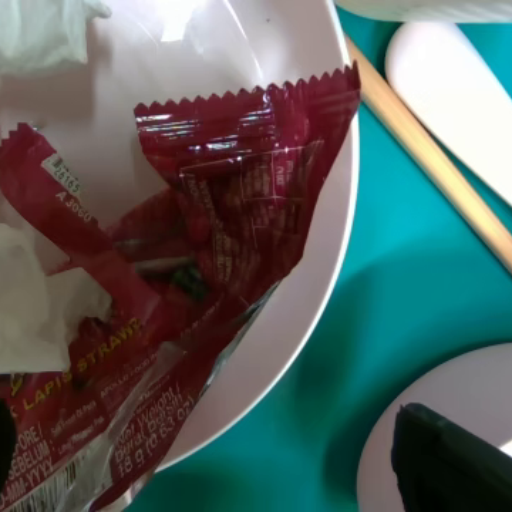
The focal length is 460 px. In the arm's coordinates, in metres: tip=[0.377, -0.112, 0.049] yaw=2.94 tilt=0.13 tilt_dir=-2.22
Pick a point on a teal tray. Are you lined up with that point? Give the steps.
Teal tray: at (390, 320)
Spot straight below the gripper: (192, 313)
Gap right in the picture ~ 0.064 m
Gap up in the picture ~ -0.005 m
Picture right, in the arm's axes = (cos(yaw), sin(yaw)) = (cos(2.94), sin(2.94)) = (-0.980, 0.200)
Picture up, in the arm's axes = (-sin(yaw), cos(yaw)) = (-0.200, -0.980)
Move = gap right * picture right + gap up * picture up = 0.064 * (-0.980, 0.200) + (-0.005) * (-0.200, -0.980) = (-0.062, 0.018) m
Target = tip + move = (0.377, -0.112) + (-0.062, 0.018) = (0.315, -0.094) m
Length of the move = sqrt((-0.062)**2 + 0.018**2) = 0.065 m
Lined up (within 0.02 m)? 0.065 >= 0.02, so no
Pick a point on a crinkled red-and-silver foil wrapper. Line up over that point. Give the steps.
Crinkled red-and-silver foil wrapper: at (218, 157)
Spot straight below the gripper: (192, 313)
Gap right in the picture ~ 0.004 m
Gap up in the picture ~ 0.052 m
Picture right, in the arm's axes = (cos(yaw), sin(yaw)) = (cos(2.94), sin(2.94)) = (-0.980, 0.200)
Picture up, in the arm's axes = (-sin(yaw), cos(yaw)) = (-0.200, -0.980)
Move = gap right * picture right + gap up * picture up = 0.004 * (-0.980, 0.200) + 0.052 * (-0.200, -0.980) = (-0.014, -0.050) m
Target = tip + move = (0.377, -0.112) + (-0.014, -0.050) = (0.363, -0.162) m
Length of the move = sqrt((-0.014)**2 + (-0.050)**2) = 0.052 m
Lined up already (within 0.02 m)? 0.052 >= 0.02, so no
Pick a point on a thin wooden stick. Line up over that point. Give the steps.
Thin wooden stick: at (461, 199)
Spot straight below the gripper: (192, 313)
Gap right in the picture ~ 0.077 m
Gap up in the picture ~ 0.036 m
Picture right, in the arm's axes = (cos(yaw), sin(yaw)) = (cos(2.94), sin(2.94)) = (-0.980, 0.200)
Picture up, in the arm's axes = (-sin(yaw), cos(yaw)) = (-0.200, -0.980)
Move = gap right * picture right + gap up * picture up = 0.077 * (-0.980, 0.200) + 0.036 * (-0.200, -0.980) = (-0.083, -0.020) m
Target = tip + move = (0.377, -0.112) + (-0.083, -0.020) = (0.294, -0.132) m
Length of the move = sqrt((-0.083)**2 + (-0.020)**2) = 0.085 m
Lined up already (within 0.02 m)? 0.085 >= 0.02, so no
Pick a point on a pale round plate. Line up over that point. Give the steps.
Pale round plate: at (330, 233)
Spot straight below the gripper: (192, 313)
Gap right in the picture ~ 0.033 m
Gap up in the picture ~ 0.031 m
Picture right, in the arm's axes = (cos(yaw), sin(yaw)) = (cos(2.94), sin(2.94)) = (-0.980, 0.200)
Picture up, in the arm's axes = (-sin(yaw), cos(yaw)) = (-0.200, -0.980)
Move = gap right * picture right + gap up * picture up = 0.033 * (-0.980, 0.200) + 0.031 * (-0.200, -0.980) = (-0.039, -0.024) m
Target = tip + move = (0.377, -0.112) + (-0.039, -0.024) = (0.338, -0.136) m
Length of the move = sqrt((-0.039)**2 + (-0.024)**2) = 0.046 m
Lined up already (within 0.02 m)? 0.046 >= 0.02, so no
